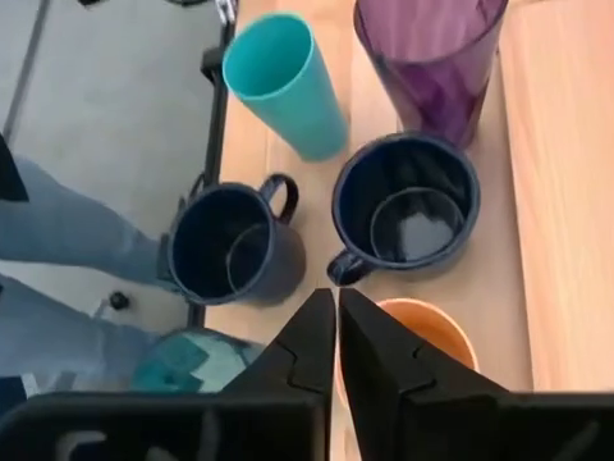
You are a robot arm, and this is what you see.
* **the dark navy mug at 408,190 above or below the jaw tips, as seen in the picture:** Above
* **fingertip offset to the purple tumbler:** Right 8.0 cm; up 8.3 cm; forward 23.3 cm
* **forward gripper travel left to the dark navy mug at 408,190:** 26.1 cm
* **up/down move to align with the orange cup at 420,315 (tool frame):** Down 7.0 cm
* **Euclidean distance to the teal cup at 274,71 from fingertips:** 30.4 cm
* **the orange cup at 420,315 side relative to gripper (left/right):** Right
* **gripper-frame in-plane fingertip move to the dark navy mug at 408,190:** Right 8.3 cm; down 3.7 cm
